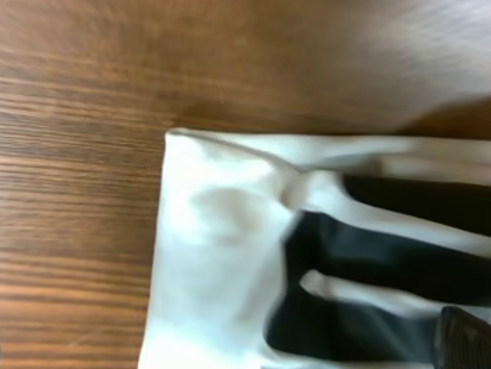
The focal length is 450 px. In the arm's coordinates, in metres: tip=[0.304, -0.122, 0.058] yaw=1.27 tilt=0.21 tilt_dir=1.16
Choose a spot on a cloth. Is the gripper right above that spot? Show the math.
Cloth: at (331, 235)
Where the gripper would land: (181, 206)
Error right in the picture ≈ 0.047 m
Error up in the picture ≈ -0.012 m
Picture right, in the arm's axes = (cos(yaw), sin(yaw)) = (cos(1.27), sin(1.27)) = (0.296, 0.955)
Picture up, in the arm's axes = (-sin(yaw), cos(yaw)) = (-0.955, 0.296)
Move = error right × picture right + error up × picture up = 0.047 × (0.296, 0.955) + (-0.012) × (-0.955, 0.296) = (0.025, 0.041) m
New position = tip + move = (0.304, -0.122) + (0.025, 0.041) = (0.329, -0.081) m
Distance to move = √(0.025² + 0.041²) = 0.048 m
Lined up (within 0.02 m)? 0.048 ≥ 0.02, so no
